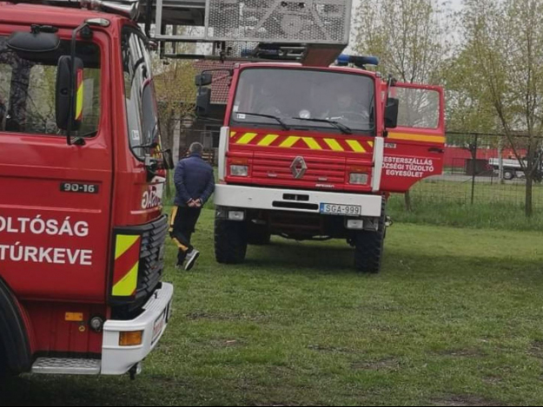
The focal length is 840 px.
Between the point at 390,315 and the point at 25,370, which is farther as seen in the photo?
the point at 390,315

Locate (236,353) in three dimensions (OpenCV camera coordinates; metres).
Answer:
(-0.28, 1.22, 6.76)

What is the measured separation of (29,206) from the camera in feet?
15.6

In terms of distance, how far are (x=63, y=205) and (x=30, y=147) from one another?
378 mm

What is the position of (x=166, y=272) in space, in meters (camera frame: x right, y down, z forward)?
(-1.36, 0.90, 10.79)

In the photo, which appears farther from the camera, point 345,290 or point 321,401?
point 345,290

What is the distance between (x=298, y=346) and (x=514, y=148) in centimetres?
1760

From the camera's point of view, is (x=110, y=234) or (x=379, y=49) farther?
(x=379, y=49)

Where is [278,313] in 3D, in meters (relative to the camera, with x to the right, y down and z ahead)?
(0.07, 1.13, 8.52)

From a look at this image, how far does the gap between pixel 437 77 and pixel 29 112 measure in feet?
68.1

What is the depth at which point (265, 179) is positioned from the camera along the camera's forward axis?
11188 mm

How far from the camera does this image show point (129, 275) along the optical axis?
4849mm

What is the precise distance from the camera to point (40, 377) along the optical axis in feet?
19.5

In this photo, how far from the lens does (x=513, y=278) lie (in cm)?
1187

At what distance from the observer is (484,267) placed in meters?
12.9

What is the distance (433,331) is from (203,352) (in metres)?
2.38

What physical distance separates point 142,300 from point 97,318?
35 centimetres

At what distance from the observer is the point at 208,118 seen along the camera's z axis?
12.7 m

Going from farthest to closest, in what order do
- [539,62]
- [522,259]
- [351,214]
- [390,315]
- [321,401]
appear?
[539,62] → [522,259] → [351,214] → [390,315] → [321,401]

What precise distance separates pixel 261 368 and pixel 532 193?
1832cm

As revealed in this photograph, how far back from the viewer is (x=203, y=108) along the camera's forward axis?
433 inches

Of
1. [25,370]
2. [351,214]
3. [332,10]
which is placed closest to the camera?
[25,370]

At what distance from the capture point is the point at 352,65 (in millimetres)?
13273
